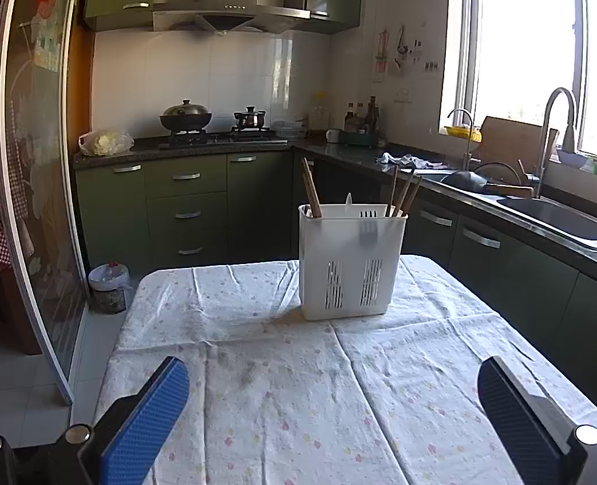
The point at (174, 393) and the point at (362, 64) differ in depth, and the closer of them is the point at (174, 393).
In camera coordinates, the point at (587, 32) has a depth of 870 mm.
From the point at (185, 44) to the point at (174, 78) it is 247 mm.
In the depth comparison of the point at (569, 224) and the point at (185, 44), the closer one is the point at (569, 224).
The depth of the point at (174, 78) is 2084 mm.
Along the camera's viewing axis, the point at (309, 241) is 454 mm out.
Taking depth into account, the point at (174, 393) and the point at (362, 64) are 2429 mm apart.
